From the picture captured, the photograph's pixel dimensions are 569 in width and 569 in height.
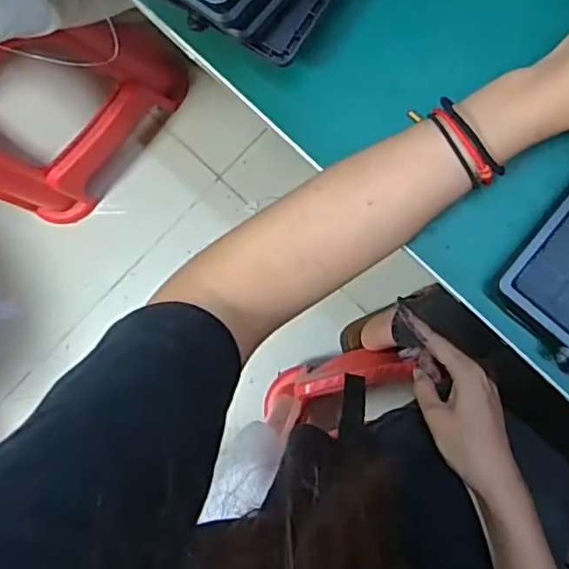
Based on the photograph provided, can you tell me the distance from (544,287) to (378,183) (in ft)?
0.376

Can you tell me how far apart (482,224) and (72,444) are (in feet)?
0.793

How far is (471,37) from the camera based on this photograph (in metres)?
0.368

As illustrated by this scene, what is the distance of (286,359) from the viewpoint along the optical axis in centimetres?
112.8

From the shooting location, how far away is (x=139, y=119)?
45.29 inches

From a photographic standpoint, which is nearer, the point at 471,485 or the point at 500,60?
the point at 500,60

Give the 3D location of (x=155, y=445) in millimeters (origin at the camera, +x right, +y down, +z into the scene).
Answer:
(-47, 61, 262)

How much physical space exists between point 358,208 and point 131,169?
955 millimetres

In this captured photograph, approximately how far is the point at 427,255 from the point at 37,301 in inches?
40.56

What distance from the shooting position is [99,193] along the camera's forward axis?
1200 millimetres

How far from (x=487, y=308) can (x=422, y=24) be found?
196 millimetres

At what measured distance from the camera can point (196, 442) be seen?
0.967 feet

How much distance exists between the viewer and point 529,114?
0.298 metres

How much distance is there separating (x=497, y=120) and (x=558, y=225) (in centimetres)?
7.3

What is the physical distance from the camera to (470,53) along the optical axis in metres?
0.372

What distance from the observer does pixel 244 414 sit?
111.3 centimetres

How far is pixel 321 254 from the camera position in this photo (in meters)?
0.325

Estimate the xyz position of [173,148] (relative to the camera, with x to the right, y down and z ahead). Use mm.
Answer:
(-201, -267, 1178)

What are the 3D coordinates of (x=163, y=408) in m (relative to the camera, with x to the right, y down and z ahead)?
(-0.046, 0.049, 0.272)
